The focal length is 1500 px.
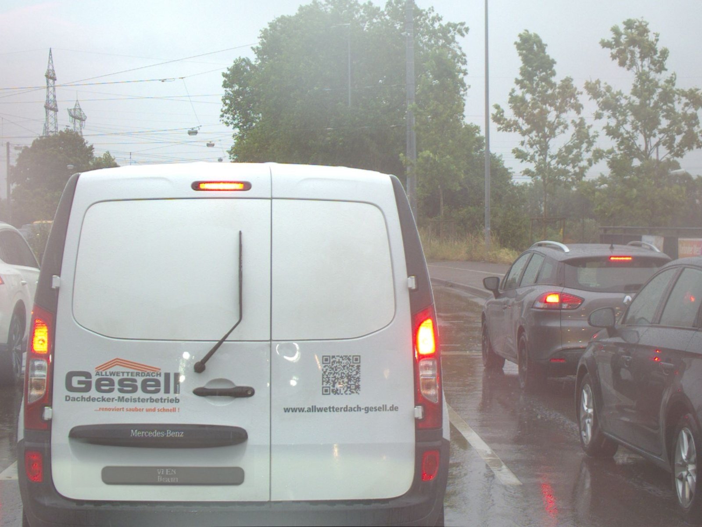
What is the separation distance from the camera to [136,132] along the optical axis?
226 inches

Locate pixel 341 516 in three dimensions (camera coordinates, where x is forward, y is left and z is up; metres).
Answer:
(5.80, 0.04, -0.97)

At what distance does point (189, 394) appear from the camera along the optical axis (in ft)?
18.9

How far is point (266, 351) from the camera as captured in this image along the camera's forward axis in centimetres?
576

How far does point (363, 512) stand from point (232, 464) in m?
0.54

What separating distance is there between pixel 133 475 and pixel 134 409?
0.82 feet

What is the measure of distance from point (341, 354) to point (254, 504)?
655 mm

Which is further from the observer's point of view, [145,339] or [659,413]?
[659,413]

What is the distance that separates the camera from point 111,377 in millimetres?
5775

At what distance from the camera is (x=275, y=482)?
225 inches

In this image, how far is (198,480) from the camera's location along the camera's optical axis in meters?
5.70

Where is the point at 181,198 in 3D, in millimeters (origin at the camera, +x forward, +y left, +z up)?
(5826, 657, 250)

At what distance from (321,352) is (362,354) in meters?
0.16

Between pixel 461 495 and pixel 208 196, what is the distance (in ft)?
4.96

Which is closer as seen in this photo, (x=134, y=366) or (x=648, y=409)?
(x=134, y=366)

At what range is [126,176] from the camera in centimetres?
577

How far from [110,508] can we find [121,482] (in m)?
0.13

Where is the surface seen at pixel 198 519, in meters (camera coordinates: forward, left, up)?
(5.71, 0.58, -0.97)

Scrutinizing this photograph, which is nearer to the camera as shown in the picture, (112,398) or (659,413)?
(112,398)

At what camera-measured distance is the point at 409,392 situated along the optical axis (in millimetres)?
5819

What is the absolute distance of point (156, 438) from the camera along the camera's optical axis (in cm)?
574
